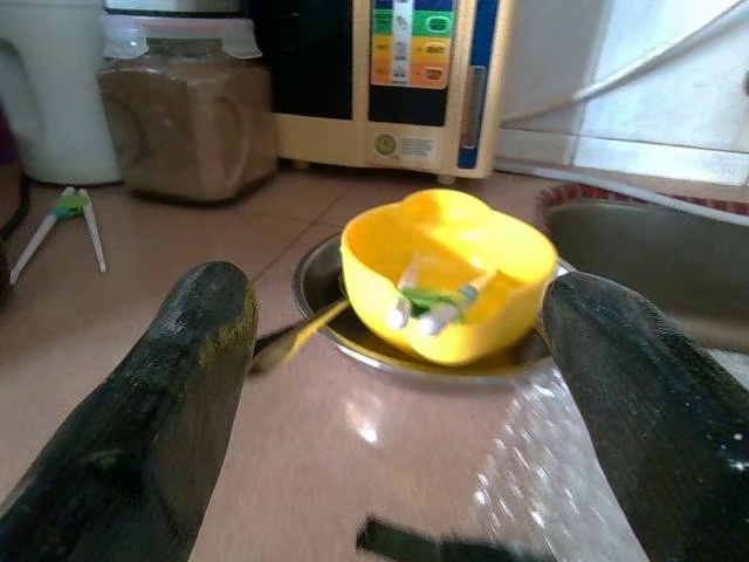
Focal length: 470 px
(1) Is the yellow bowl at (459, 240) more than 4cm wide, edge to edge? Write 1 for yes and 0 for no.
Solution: 1
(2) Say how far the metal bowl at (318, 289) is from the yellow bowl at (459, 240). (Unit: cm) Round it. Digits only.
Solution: 9
